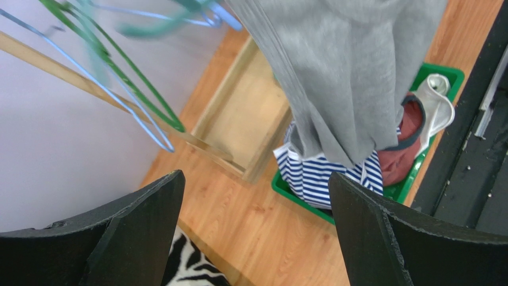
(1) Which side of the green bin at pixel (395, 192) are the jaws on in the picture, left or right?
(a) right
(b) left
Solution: b
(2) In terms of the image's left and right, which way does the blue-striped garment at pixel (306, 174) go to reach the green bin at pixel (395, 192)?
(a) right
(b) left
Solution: a
